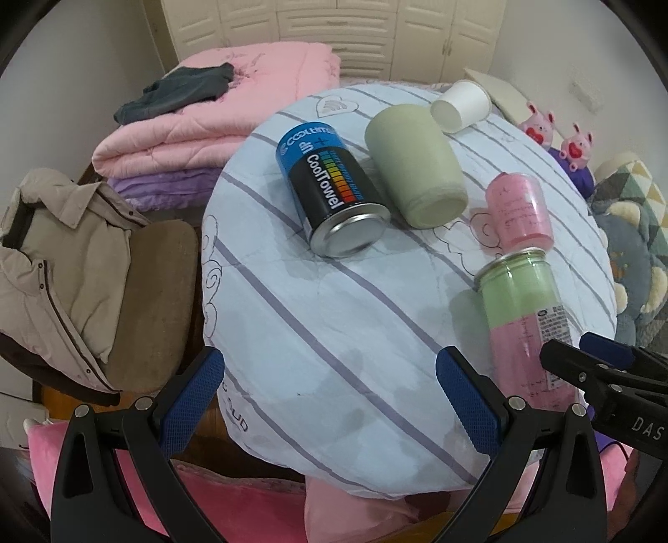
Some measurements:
Query: Camera distance of the point at (260, 432) (cm)?
Result: 16.5 cm
Query: What's the distance from my viewpoint to the point at (330, 305) (cm)?
Result: 19.0 cm
Query: is the point at (383, 433) nearer to camera compared to the point at (164, 243)
(Y/N)
Result: Y
Query: how far is the point at (269, 415) from the point at (330, 305) in real life
In cm, please.
Result: 9.4 cm
Query: camera to the point at (388, 416) distance pls
In cm, please.
Result: 15.4 cm
